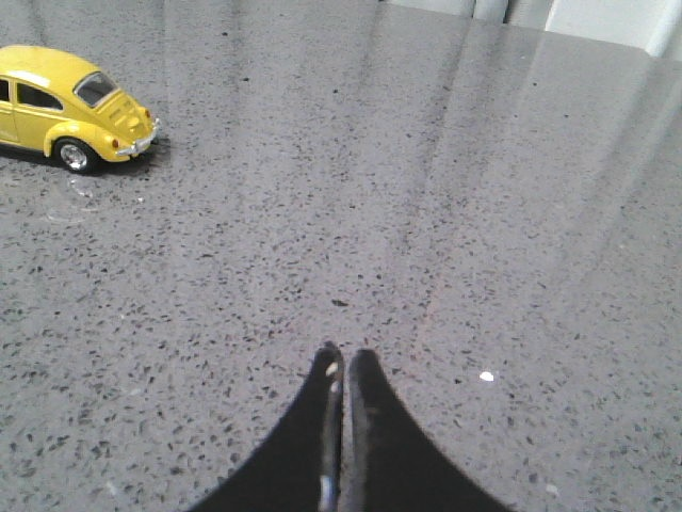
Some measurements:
planar fingertip move to the yellow beetle at (65, 111): Left by 13 cm, then up by 4 cm.
gripper advance to level with the yellow beetle at (65, 111): 15 cm.
